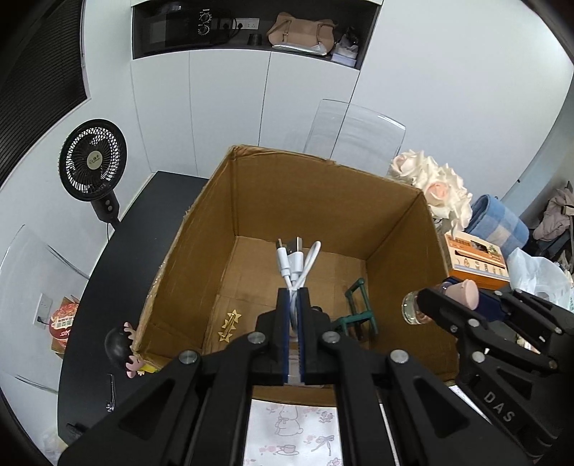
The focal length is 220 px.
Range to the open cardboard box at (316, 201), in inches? 13.3 inches
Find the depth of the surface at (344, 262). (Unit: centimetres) 44.5 centimetres
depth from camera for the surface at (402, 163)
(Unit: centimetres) 36.3 centimetres
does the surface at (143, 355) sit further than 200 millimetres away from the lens no
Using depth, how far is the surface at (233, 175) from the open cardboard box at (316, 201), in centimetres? 13.2 centimetres
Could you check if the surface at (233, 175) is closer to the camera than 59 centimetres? yes
